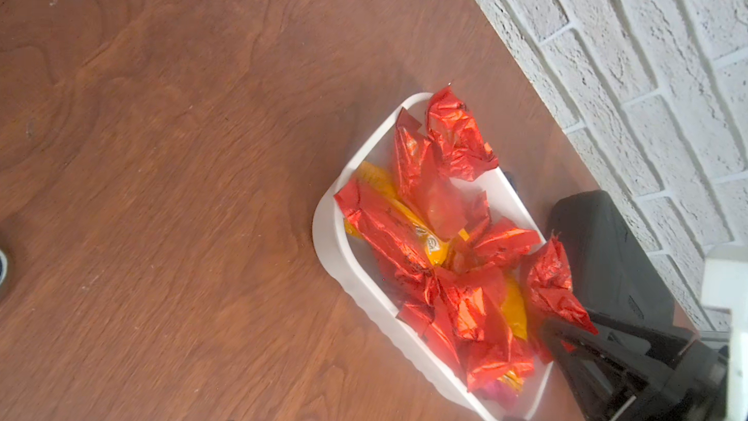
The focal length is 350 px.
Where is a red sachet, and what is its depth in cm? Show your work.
Position in the image: (466, 154)
Edge pixels: (431, 98), (476, 177)
Span in the image = √((476 − 431)² + (177 − 98)²) = 91 px
Real span ≈ 6.9 cm
Distance from the camera = focal length × real span / span in the image = 350 × 6.9 / 91 = 26.5 cm
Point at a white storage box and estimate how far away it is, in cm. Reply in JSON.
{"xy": [346, 258], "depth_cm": 21.1}
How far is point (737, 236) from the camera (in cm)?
55.0
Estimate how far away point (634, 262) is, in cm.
44.2
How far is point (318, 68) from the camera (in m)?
0.296
